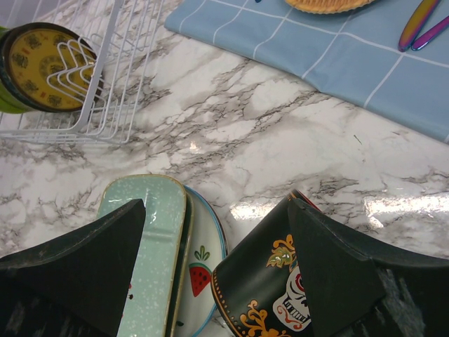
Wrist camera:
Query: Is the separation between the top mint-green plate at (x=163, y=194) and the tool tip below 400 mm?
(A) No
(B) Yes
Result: (B)
